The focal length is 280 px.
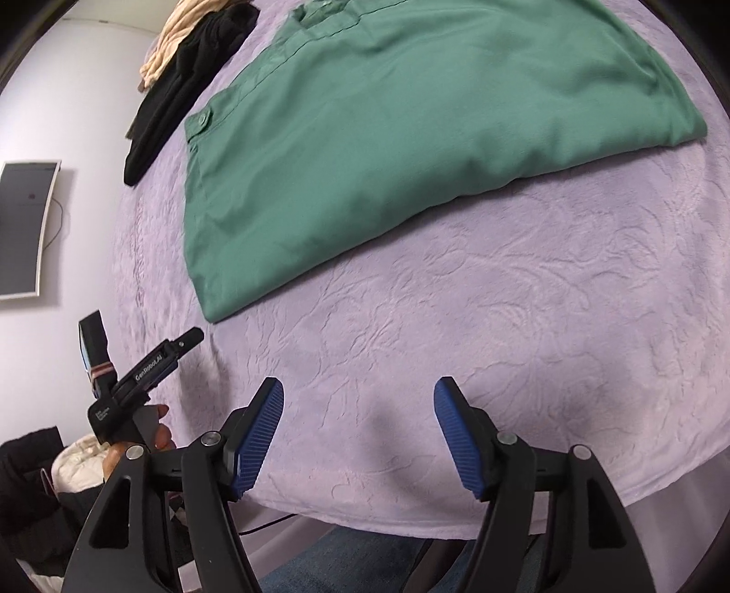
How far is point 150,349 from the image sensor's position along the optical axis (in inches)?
17.05

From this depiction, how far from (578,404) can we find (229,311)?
0.285 meters

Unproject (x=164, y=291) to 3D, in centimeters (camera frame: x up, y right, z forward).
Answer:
(2.8, -31.4, 37.8)

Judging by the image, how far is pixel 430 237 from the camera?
0.526ft

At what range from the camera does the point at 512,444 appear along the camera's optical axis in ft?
0.223

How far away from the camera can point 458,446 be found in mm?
84

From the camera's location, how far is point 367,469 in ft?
0.557

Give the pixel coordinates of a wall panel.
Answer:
[23, 227]

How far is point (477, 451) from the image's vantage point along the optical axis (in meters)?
0.069

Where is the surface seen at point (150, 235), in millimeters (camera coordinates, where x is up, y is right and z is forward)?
(140, -394, 413)

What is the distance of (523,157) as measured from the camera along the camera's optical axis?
10.9 cm

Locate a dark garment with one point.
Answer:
(182, 86)

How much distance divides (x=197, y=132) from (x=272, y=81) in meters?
0.125

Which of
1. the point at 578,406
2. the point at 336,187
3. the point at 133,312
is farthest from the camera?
the point at 133,312

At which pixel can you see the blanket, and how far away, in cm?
(502, 319), 13.4 cm

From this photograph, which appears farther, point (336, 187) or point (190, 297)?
point (190, 297)

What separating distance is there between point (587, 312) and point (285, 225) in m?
0.199

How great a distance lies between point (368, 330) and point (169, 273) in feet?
1.195

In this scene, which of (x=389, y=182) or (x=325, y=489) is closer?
(x=389, y=182)

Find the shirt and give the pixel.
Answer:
[388,127]

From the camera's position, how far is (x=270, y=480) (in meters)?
0.230
